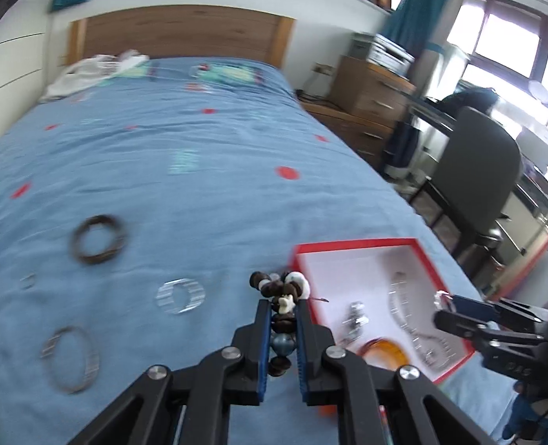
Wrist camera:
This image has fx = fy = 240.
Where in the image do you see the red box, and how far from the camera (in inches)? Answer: 349,246, 12 inches
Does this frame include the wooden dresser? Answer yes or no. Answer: Yes.
